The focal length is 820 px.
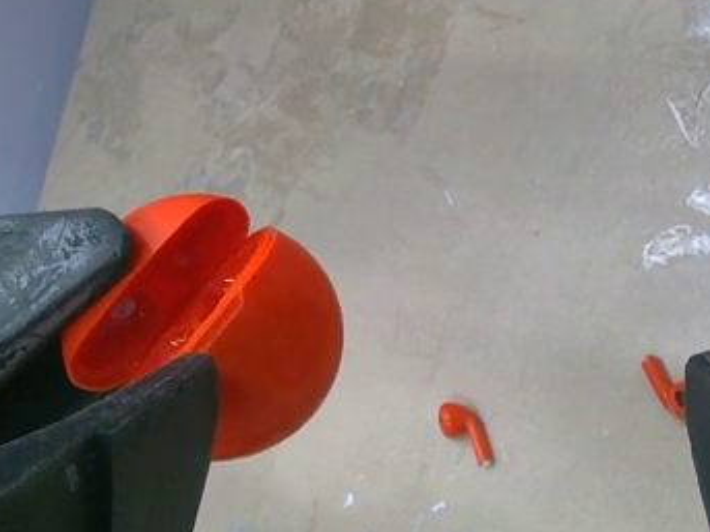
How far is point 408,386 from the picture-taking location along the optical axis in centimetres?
37.8

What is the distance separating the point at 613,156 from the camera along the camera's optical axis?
1.065ft

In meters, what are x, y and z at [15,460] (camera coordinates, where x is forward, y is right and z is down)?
(0.099, -0.039, 0.023)

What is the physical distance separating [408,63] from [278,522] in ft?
0.805

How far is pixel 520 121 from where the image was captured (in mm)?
361

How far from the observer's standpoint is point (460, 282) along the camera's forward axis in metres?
0.368

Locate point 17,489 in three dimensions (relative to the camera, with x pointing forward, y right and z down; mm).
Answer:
(89, -35, 24)

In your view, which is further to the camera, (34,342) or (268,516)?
(268,516)

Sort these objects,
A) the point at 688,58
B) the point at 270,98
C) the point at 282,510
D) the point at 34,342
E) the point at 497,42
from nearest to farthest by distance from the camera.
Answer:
1. the point at 34,342
2. the point at 688,58
3. the point at 497,42
4. the point at 282,510
5. the point at 270,98

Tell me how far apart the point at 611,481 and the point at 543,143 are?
0.146 meters

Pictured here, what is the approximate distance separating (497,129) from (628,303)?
10.7cm

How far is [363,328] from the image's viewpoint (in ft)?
1.333

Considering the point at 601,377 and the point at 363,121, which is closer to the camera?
the point at 601,377

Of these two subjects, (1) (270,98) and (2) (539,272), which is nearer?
(2) (539,272)

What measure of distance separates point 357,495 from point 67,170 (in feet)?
1.311

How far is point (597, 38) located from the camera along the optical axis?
0.341 m

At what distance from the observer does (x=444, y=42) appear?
40.5cm

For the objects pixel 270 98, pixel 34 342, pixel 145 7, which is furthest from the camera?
pixel 145 7

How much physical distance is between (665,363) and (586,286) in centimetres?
4.6

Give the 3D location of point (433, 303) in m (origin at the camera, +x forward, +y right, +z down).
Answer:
(0.377, 0.037, 0.017)

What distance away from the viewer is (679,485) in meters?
0.279

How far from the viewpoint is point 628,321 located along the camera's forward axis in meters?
0.306

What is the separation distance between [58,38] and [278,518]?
472 mm
